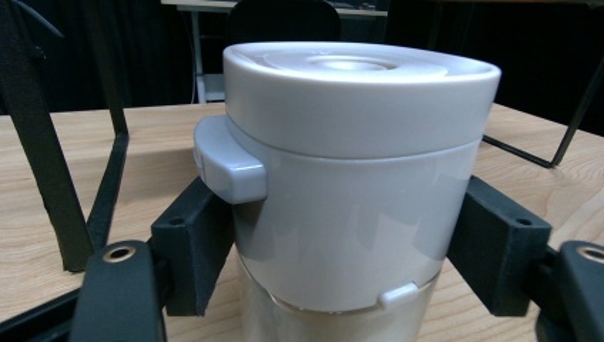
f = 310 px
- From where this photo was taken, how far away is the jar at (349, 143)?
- Approx. 58 millimeters.
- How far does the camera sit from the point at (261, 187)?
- Approx. 66 millimeters.
